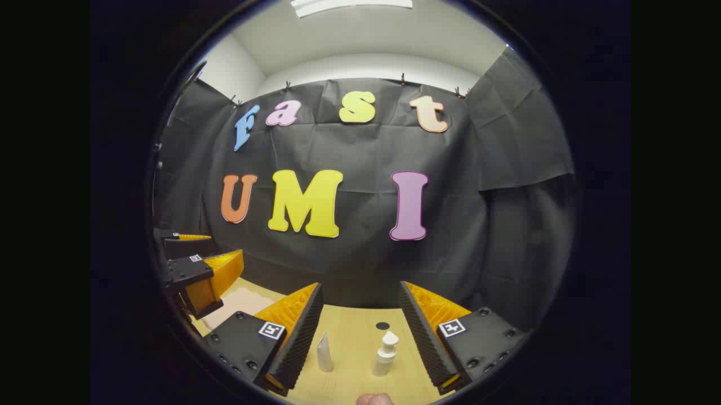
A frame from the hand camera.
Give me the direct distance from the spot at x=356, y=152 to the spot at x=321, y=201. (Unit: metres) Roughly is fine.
0.31 metres

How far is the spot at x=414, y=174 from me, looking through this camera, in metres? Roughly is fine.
0.79 metres

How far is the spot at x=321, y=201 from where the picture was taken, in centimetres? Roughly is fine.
83 centimetres

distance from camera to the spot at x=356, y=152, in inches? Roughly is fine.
32 inches

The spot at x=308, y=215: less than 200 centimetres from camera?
Yes

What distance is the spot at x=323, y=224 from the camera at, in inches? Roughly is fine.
32 inches

